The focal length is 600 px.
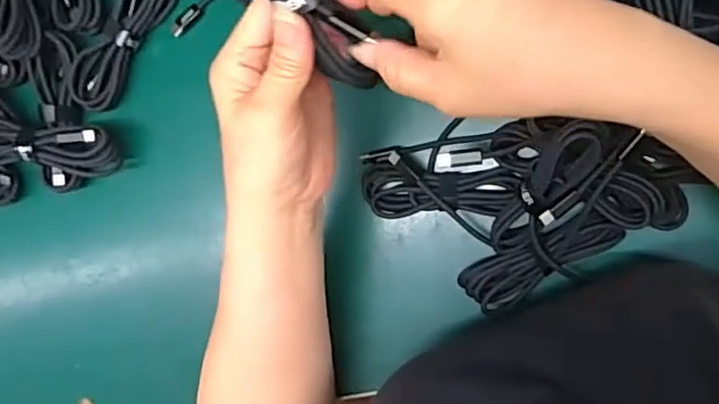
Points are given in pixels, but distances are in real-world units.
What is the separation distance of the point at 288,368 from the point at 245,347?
30 mm

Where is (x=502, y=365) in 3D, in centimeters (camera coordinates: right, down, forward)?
(7.7, 8.8, 31.8)

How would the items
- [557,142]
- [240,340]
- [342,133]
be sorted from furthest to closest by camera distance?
[342,133], [240,340], [557,142]

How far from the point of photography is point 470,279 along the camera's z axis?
0.397 metres

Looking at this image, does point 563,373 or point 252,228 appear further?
point 252,228

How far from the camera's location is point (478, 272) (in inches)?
15.51

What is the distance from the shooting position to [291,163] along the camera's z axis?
315 millimetres

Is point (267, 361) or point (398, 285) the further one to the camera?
point (398, 285)

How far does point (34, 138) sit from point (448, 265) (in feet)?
1.001

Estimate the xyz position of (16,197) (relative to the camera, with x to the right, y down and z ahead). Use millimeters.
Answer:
(-260, -4, 505)

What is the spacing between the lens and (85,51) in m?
0.462

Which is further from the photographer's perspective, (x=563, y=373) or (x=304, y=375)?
(x=304, y=375)

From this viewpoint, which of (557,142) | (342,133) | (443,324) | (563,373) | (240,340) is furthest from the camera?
(342,133)

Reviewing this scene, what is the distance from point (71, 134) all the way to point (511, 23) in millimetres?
342

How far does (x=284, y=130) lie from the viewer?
0.303 metres

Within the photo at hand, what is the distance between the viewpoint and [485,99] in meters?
0.246

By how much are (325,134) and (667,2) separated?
8.29 inches

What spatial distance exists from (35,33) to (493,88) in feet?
1.174

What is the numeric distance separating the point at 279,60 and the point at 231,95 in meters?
0.031

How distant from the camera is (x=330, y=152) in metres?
0.349

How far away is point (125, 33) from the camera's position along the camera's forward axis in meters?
0.453

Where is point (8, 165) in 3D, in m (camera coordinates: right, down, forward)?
(-0.259, -0.028, 0.493)

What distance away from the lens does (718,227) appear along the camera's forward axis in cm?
34.3
